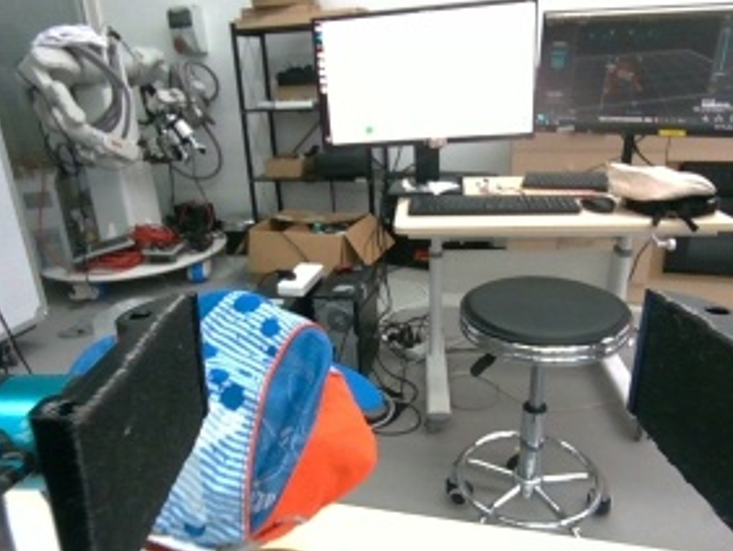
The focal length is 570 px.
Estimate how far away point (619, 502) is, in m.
1.374
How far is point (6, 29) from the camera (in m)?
2.816
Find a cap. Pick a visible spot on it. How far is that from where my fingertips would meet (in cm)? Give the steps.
Where the fingertips would meet: pixel (403, 333), depth ≈ 11.2 cm
Cap: pixel (263, 406), depth ≈ 26.4 cm
Forward = object depth - fingertip depth = 26.4 - 11.2 = 15.2 cm
Right of the fingertips ≈ -5.3 cm
Down from the fingertips ≈ 4.3 cm
Distance = sqrt(forward^2 + right^2 + down^2) = sqrt(15.2^2 + (-5.3)^2 + 4.3^2) = 16.7 cm
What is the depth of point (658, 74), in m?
1.522
